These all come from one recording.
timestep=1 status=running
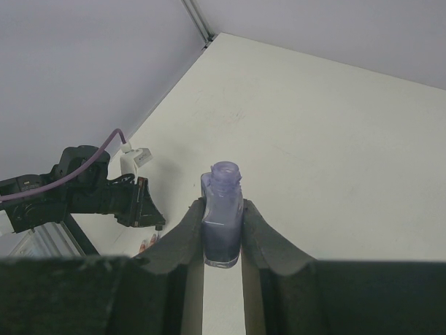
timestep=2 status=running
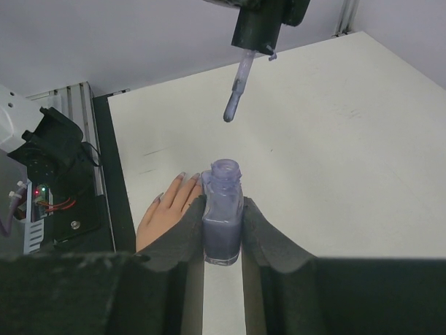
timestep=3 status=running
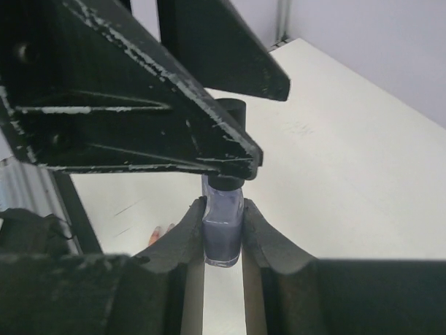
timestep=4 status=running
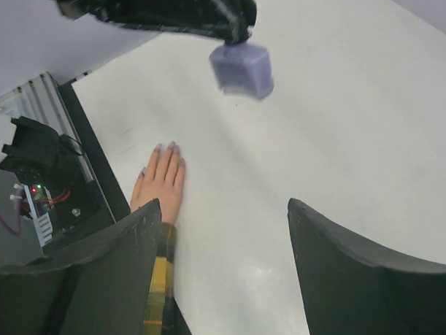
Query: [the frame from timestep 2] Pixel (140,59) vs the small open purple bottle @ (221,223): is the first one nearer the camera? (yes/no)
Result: no
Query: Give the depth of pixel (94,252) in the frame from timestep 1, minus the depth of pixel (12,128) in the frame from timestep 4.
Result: 29.5 cm
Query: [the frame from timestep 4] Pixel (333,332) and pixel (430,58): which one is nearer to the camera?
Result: pixel (333,332)
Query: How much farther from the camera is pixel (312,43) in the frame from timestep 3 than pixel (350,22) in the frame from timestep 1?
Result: 23.9 cm
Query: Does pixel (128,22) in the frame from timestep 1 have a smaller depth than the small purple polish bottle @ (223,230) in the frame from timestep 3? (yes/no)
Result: no
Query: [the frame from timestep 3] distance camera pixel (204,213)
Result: 11.9 cm
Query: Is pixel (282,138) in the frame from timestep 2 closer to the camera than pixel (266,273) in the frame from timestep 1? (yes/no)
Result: no
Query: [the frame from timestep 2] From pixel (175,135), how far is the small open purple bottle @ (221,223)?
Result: 47.6 cm
